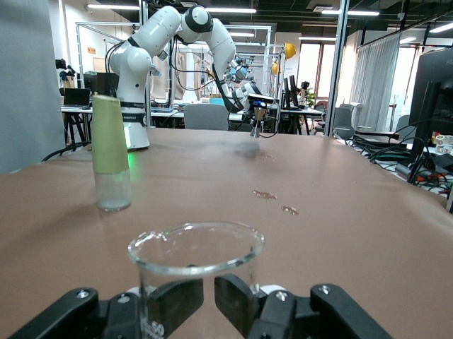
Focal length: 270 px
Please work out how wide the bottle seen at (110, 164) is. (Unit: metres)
That'd be about 0.065m.
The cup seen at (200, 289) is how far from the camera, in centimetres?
About 9.7cm.
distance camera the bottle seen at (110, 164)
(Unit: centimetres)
Its depth is about 55.4cm.
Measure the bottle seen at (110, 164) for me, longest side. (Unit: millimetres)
close to 237mm
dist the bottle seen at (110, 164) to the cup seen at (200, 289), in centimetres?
Around 51.3cm, point to point.
